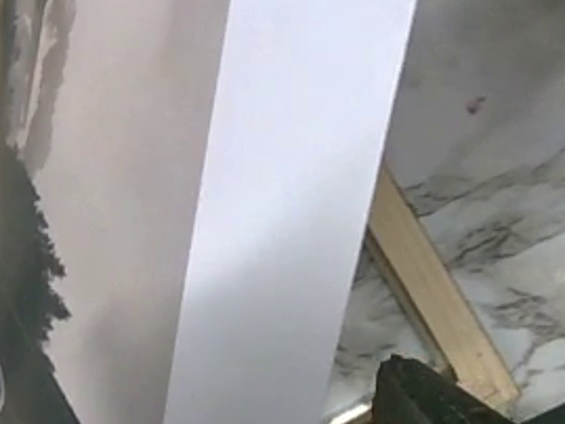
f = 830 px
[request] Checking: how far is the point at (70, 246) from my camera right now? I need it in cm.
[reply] 17.6 centimetres
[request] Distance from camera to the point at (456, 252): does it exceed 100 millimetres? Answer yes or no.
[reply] Yes
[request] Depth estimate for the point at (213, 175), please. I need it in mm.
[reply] 138 millimetres
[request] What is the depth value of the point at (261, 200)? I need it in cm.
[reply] 13.6 centimetres
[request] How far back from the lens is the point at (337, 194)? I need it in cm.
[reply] 13.4 centimetres
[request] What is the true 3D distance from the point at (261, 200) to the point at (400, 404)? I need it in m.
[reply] 0.039 metres
